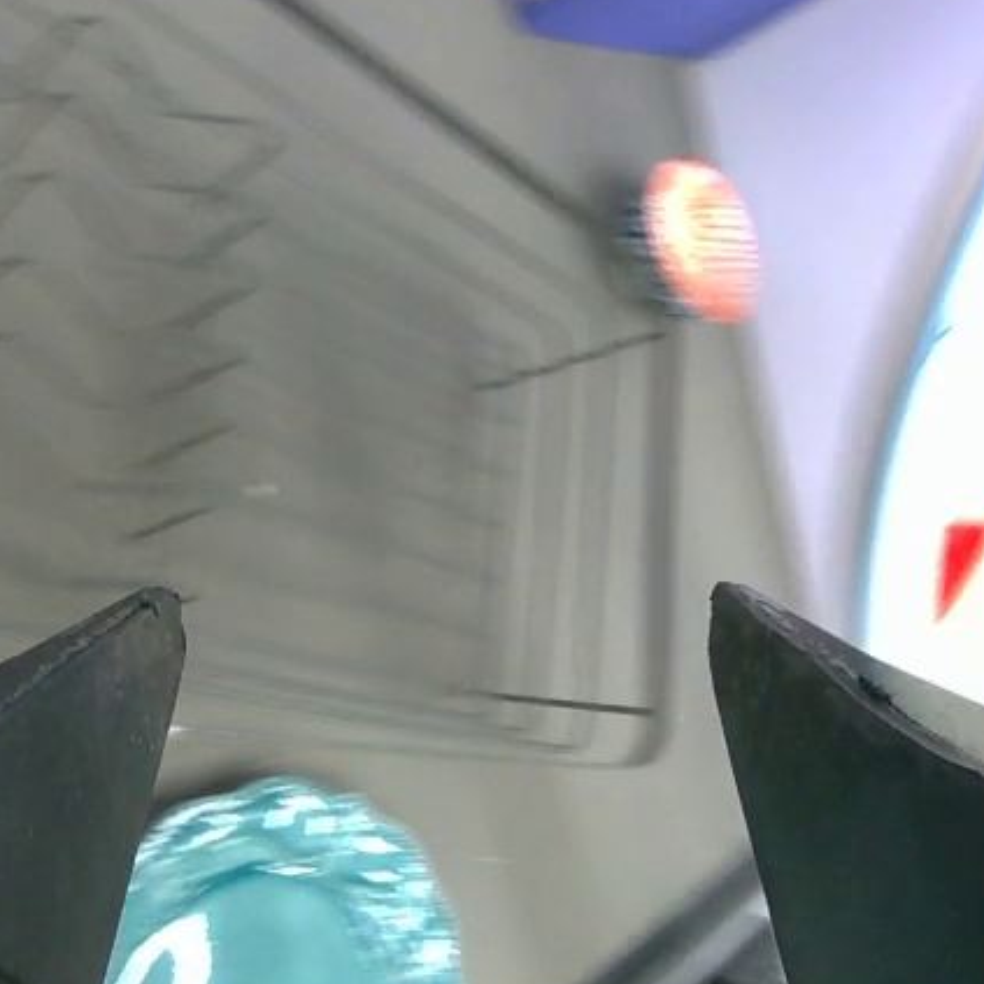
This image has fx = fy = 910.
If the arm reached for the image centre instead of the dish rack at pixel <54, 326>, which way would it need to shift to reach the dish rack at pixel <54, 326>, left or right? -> left
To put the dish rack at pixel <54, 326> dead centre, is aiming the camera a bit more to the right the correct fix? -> no
